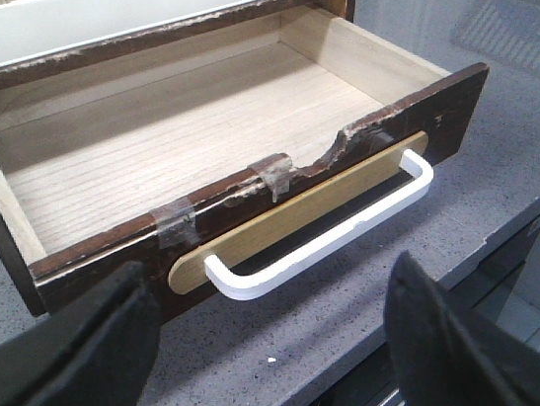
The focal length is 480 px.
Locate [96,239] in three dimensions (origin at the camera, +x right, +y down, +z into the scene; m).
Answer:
(-0.077, 0.016, 0.216)

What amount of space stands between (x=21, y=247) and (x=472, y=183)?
44.8cm

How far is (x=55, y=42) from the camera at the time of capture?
30.4 cm

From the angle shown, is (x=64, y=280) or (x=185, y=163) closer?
(x=64, y=280)

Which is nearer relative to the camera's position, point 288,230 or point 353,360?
point 288,230

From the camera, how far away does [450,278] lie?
44.7 cm

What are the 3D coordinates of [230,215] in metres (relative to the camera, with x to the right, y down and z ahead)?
(-0.020, 0.007, 0.251)

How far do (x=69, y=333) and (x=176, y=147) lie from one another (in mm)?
306

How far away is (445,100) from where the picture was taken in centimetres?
32.6

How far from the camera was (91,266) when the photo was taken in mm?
213

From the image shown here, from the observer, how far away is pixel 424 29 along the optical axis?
0.831 meters

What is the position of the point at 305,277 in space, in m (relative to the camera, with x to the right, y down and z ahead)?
(0.032, 0.066, 0.435)

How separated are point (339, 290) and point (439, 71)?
0.648 feet

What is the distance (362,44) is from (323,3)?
0.203 feet

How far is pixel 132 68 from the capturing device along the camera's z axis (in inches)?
16.67

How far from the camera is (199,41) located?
1.465 ft

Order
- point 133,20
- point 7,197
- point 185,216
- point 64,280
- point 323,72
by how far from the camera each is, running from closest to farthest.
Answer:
point 64,280 < point 185,216 < point 7,197 < point 133,20 < point 323,72

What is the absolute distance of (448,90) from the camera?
32.1 cm

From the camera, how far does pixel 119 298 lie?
0.301 feet

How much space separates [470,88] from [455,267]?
17.5cm

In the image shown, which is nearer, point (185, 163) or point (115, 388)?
point (115, 388)

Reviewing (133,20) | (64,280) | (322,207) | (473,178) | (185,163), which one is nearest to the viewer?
(64,280)

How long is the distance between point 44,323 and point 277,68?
0.412 meters
